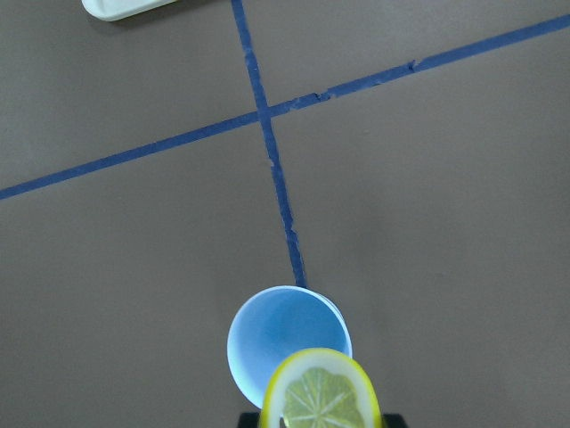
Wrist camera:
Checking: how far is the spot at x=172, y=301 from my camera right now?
14.1 inches.
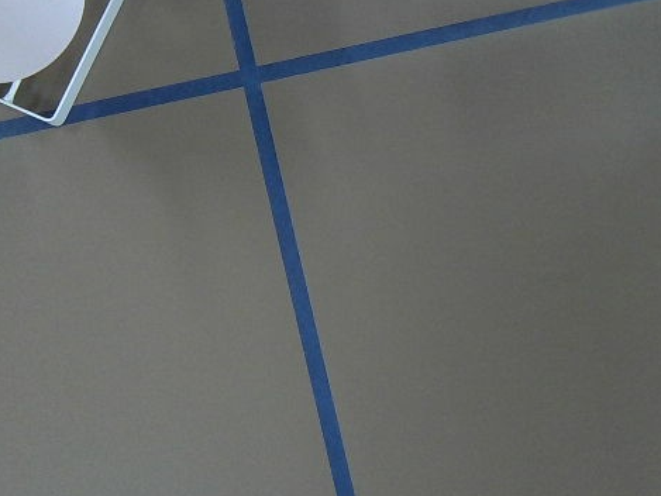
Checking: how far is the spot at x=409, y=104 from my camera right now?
14.9 inches.
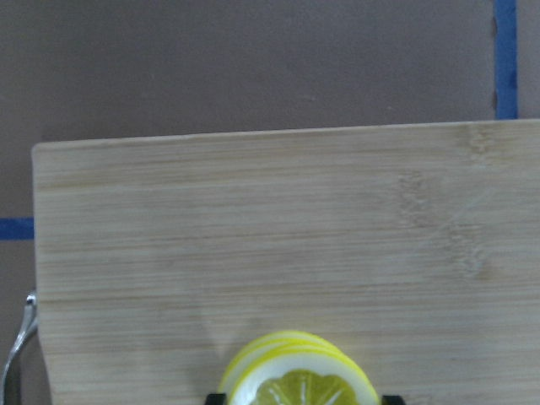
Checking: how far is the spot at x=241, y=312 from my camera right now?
6.4 inches.
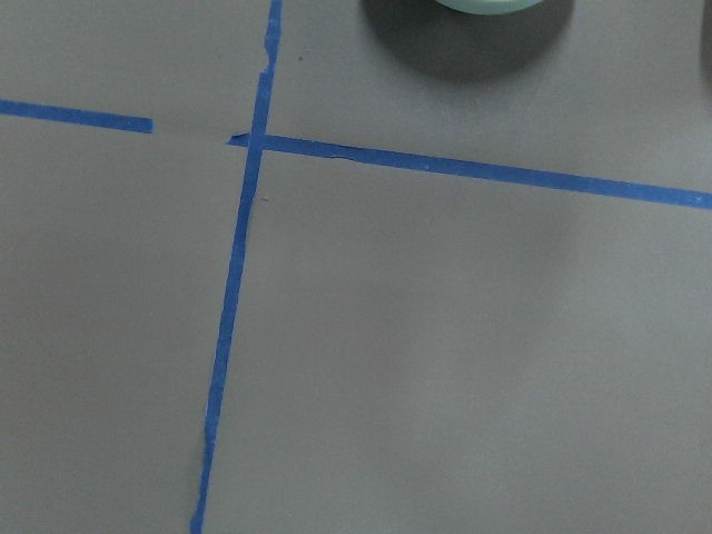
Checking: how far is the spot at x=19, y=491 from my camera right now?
13.8 inches.
